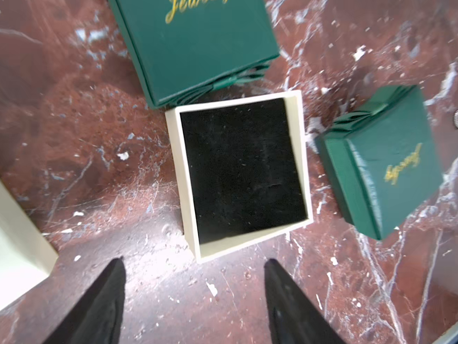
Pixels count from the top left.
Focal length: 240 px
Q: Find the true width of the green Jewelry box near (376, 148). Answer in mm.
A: 87mm
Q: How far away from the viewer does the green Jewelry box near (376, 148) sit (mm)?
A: 171mm
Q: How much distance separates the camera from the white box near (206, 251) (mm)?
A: 141mm
